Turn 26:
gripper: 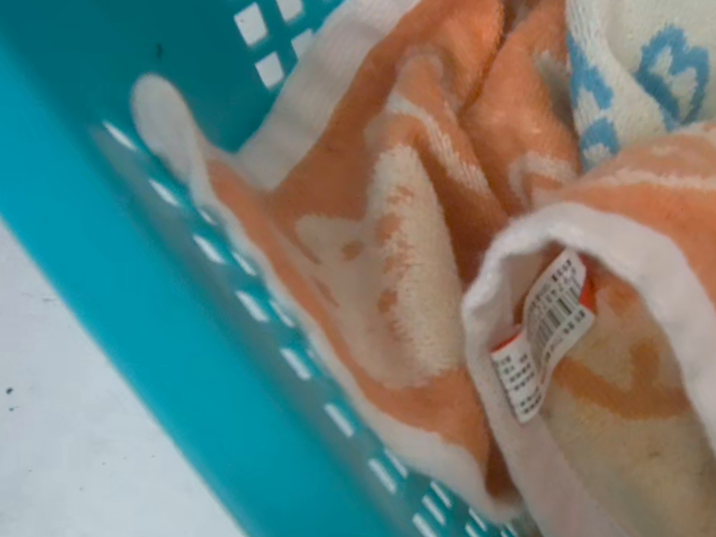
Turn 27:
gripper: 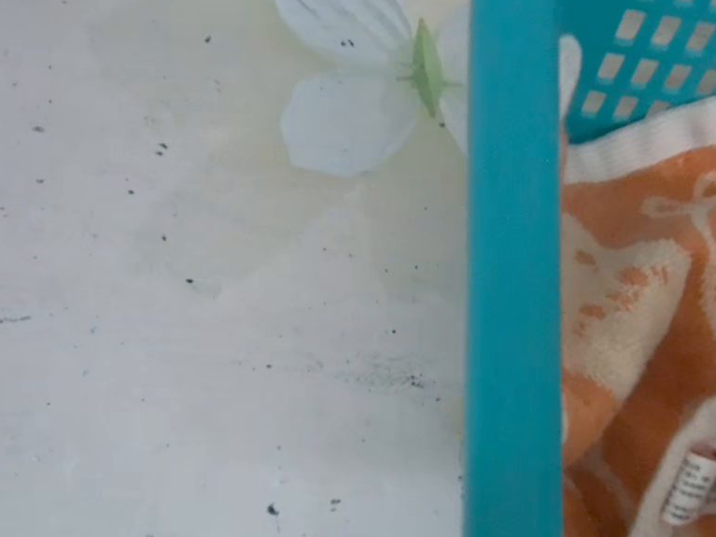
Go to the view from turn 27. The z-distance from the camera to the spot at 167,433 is 183 millimeters.
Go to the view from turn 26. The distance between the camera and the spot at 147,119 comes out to 114 millimeters.
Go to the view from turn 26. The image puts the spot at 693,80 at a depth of 158 millimeters.
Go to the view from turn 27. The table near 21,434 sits 183 millimeters from the camera.
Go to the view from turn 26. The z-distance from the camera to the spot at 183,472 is 183 millimeters.
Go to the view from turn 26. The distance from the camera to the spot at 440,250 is 132 millimeters.
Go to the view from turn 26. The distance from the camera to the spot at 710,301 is 94 millimeters.
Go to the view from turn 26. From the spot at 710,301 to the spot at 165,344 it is 81 millimeters.
